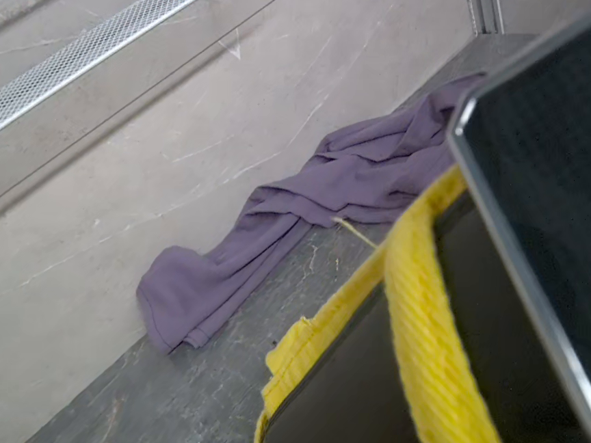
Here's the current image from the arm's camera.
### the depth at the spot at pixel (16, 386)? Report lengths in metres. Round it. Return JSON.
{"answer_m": 0.53}

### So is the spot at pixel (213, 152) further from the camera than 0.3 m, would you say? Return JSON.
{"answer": true}

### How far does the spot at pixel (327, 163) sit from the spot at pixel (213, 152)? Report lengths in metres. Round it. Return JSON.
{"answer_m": 0.17}

